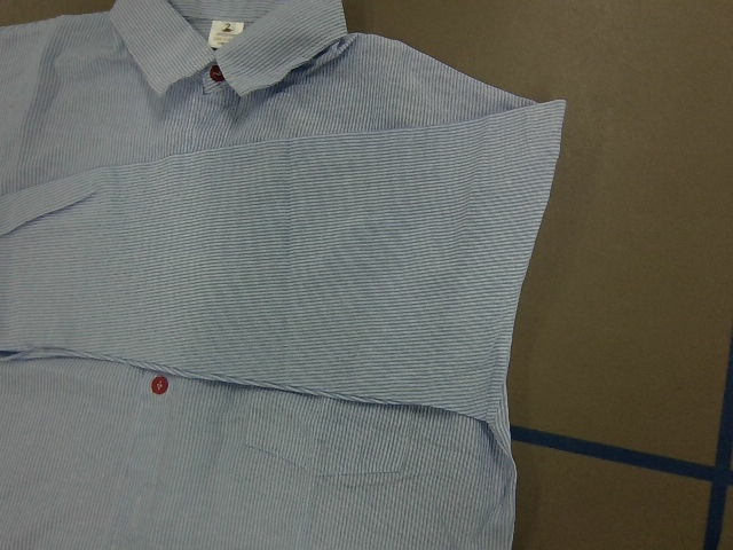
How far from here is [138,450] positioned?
0.375m

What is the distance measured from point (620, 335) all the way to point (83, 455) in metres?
0.389

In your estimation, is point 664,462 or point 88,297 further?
point 88,297

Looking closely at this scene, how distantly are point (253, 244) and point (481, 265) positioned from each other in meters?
0.162

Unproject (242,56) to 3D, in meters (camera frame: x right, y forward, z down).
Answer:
(-0.093, 0.393, -0.161)

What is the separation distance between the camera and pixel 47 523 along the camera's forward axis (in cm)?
37.5

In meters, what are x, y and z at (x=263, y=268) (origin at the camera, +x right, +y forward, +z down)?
(-0.074, 0.379, -0.003)

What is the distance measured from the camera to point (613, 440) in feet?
1.174

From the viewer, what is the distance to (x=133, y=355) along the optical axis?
38.0 cm

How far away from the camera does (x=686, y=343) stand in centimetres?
36.2

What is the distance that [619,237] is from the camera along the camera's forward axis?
0.374 metres

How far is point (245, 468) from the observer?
1.212ft

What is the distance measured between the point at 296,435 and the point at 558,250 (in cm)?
22.5

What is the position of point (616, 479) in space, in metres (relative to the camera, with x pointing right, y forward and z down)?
(0.167, 0.355, 0.138)

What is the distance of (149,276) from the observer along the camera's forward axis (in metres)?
0.389

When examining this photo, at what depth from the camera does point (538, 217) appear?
1.175ft

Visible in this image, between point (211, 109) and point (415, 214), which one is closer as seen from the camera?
point (415, 214)

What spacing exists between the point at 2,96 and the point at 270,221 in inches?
9.76

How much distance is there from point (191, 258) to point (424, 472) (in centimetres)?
22.3

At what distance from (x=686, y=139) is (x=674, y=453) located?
0.220 m

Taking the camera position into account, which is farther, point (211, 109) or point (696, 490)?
point (211, 109)
